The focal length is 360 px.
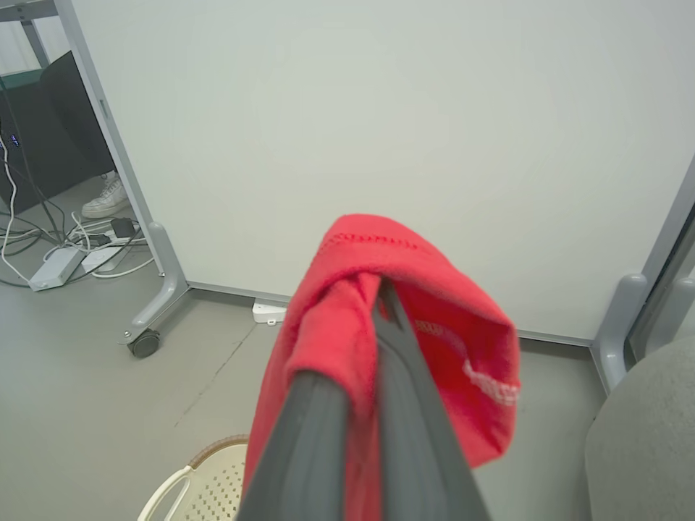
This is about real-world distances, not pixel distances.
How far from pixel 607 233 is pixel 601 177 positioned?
9.6 centimetres

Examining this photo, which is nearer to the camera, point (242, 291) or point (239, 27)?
point (239, 27)

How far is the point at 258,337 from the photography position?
32.63 inches

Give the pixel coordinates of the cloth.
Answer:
(340, 289)

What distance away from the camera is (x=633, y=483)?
12.41 inches

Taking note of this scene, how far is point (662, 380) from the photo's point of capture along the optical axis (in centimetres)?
32.8

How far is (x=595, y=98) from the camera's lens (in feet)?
1.42

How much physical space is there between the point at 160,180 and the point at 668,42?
2.783 feet

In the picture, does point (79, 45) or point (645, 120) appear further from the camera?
point (79, 45)

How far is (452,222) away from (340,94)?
0.891 ft

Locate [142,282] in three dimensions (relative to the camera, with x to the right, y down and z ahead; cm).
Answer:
(-59.2, 6.4, 104.4)

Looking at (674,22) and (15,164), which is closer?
(674,22)

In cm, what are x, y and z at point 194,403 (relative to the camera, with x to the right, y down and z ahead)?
(-29.6, 27.7, 69.6)

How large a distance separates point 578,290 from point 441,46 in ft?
1.51

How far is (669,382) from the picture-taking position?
1.044 feet

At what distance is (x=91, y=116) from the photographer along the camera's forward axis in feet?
3.69

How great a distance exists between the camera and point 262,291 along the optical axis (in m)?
0.83

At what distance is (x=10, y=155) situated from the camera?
1.32 m
